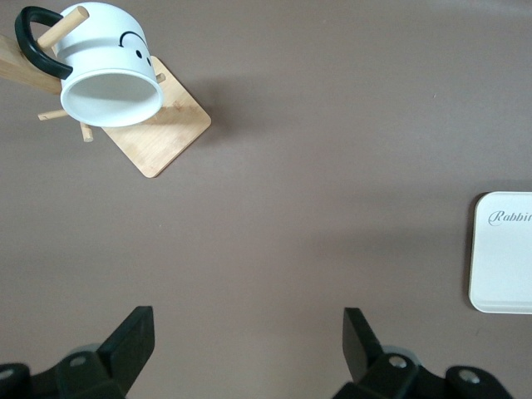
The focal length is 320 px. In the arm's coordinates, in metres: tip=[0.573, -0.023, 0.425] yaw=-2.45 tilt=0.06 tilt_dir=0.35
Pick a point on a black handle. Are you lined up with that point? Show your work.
Black handle: pixel (30, 14)
Spot straight below the gripper: (276, 220)
Error right in the image ~ -0.201 m
Error up in the image ~ 0.224 m
Image right, in the arm's axes = (cos(yaw), sin(yaw)) = (cos(-2.45), sin(-2.45)) = (-0.770, -0.638)
Image up, in the arm's axes = (-sin(yaw), cos(yaw)) = (0.638, -0.770)
Move = error right * image right + error up * image up = -0.201 * (-0.770, -0.638) + 0.224 * (0.638, -0.770) = (0.298, -0.044) m
Goal = tip + move = (0.573, -0.023) + (0.298, -0.044) = (0.871, -0.067) m
Length of the move = sqrt(0.298**2 + (-0.044)**2) = 0.301 m
Lined up (within 0.02 m)? 0.301 >= 0.02, so no
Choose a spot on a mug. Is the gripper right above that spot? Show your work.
Mug: pixel (102, 66)
Spot straight below the gripper: (276, 220)
Error right in the image ~ -0.142 m
Error up in the image ~ 0.180 m
Image right, in the arm's axes = (cos(yaw), sin(yaw)) = (cos(-2.45), sin(-2.45)) = (-0.770, -0.638)
Image up, in the arm's axes = (-sin(yaw), cos(yaw)) = (0.638, -0.770)
Move = error right * image right + error up * image up = -0.142 * (-0.770, -0.638) + 0.180 * (0.638, -0.770) = (0.224, -0.048) m
Goal = tip + move = (0.573, -0.023) + (0.224, -0.048) = (0.797, -0.071) m
Length of the move = sqrt(0.224**2 + (-0.048)**2) = 0.229 m
Lined up (within 0.02 m)? 0.229 >= 0.02, so no
